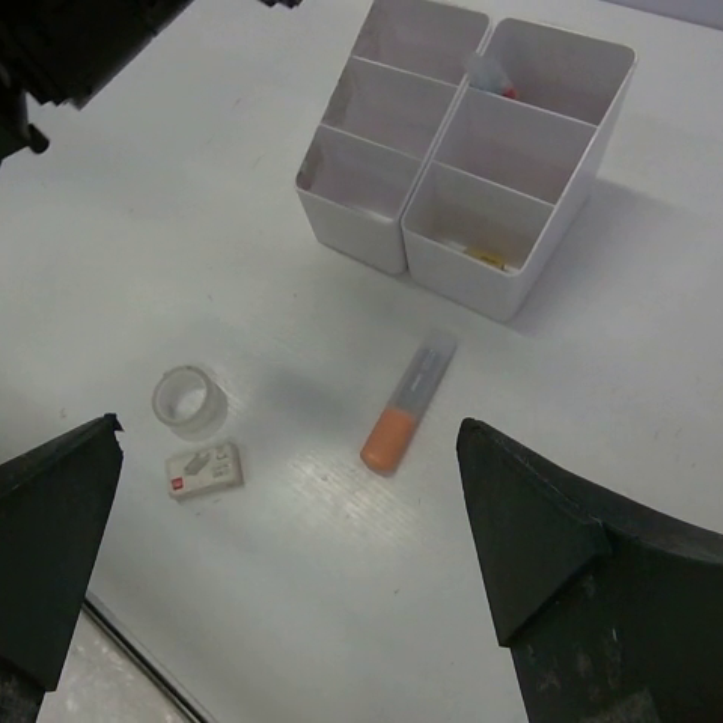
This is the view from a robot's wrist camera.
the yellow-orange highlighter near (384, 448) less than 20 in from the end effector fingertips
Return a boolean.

true

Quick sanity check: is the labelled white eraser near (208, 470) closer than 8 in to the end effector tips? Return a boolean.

false

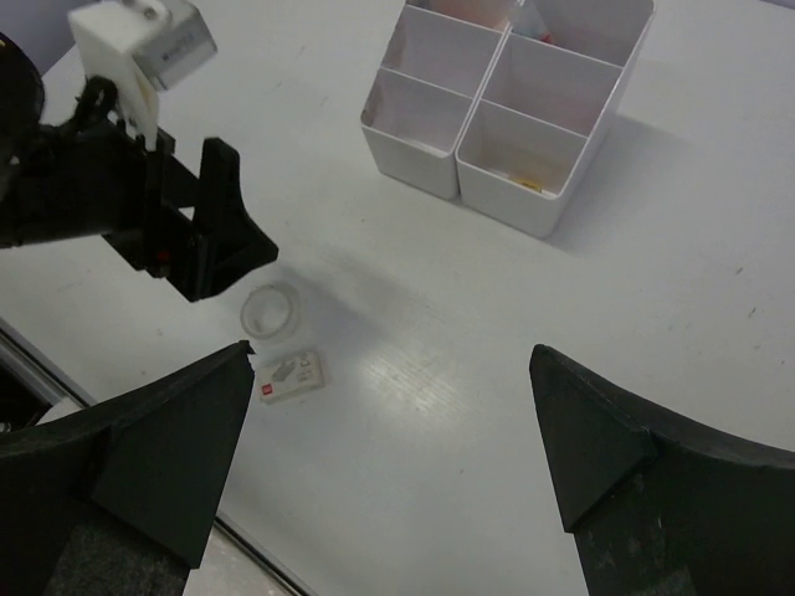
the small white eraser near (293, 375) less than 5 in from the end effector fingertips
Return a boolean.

false

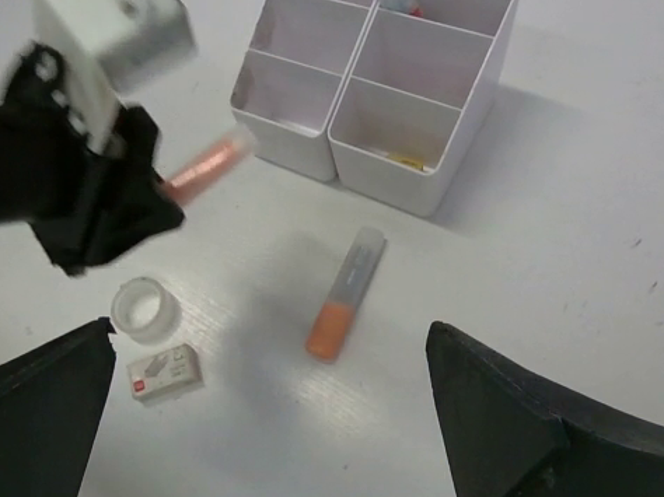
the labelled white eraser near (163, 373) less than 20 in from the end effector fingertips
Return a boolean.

true

